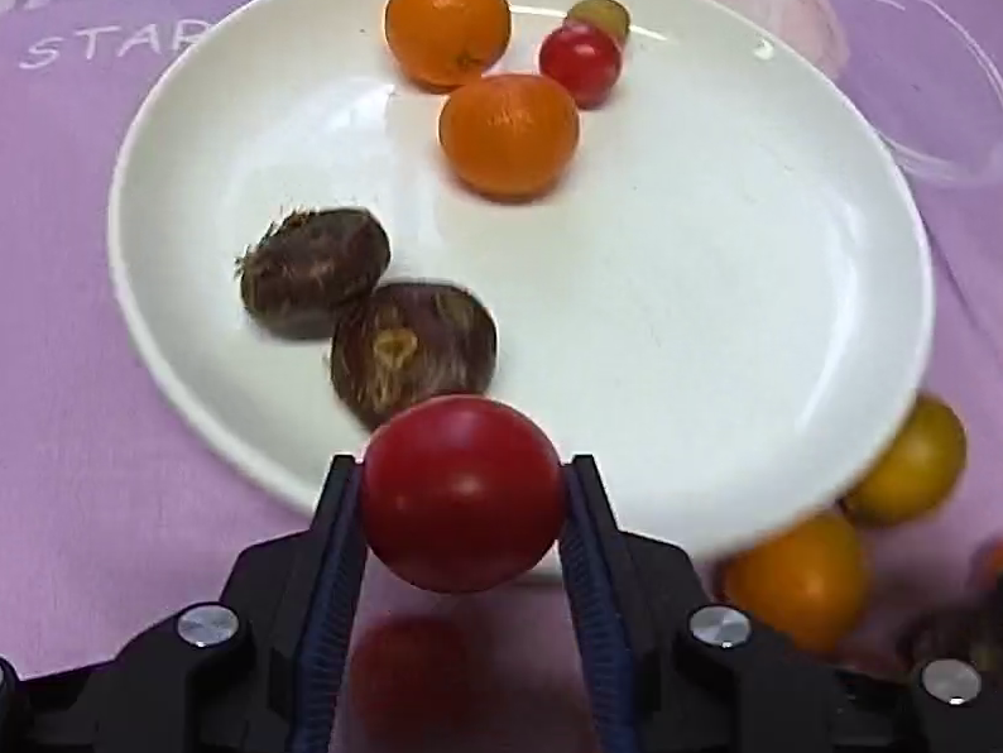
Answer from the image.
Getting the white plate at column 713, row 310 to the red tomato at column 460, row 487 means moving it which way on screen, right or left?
left
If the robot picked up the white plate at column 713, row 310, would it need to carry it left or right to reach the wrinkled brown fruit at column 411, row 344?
left
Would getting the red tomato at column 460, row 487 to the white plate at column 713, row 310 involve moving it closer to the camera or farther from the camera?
farther
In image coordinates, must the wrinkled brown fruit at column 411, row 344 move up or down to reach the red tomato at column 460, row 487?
down
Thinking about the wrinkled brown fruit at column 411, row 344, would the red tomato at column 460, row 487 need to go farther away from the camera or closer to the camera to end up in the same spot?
farther
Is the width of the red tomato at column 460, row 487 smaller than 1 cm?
nope
